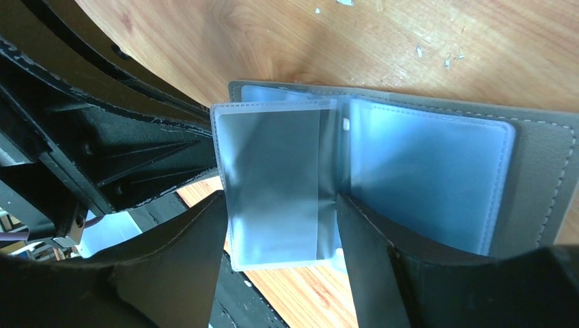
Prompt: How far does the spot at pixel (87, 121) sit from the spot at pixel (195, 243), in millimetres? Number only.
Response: 72

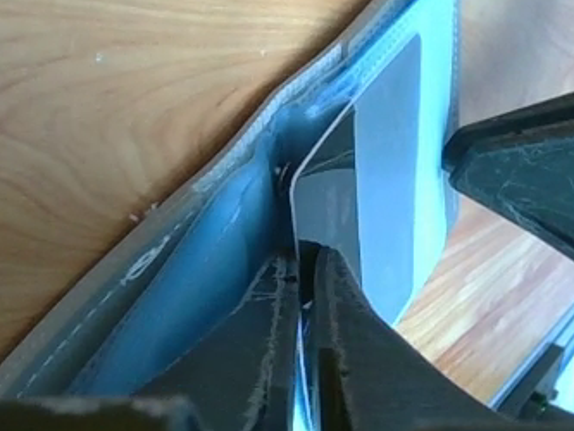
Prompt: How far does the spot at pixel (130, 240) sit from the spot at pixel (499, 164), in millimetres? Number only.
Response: 109

